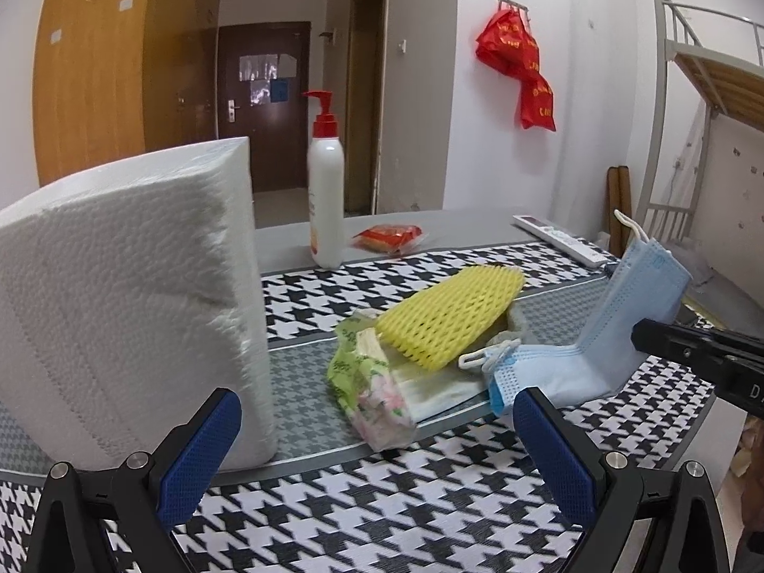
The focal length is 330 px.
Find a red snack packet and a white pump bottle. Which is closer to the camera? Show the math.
Red snack packet: pixel (389, 237), depth: about 41.1 cm
White pump bottle: pixel (324, 184), depth: about 32.4 cm
Depths: 32.4 < 41.1
Closer to the camera: white pump bottle
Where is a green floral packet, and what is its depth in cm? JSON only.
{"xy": [368, 382], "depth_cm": 17.8}
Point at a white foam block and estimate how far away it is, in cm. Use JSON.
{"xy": [107, 306], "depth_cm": 9.0}
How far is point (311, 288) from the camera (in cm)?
33.8
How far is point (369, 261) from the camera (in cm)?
39.8
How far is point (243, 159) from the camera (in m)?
0.17
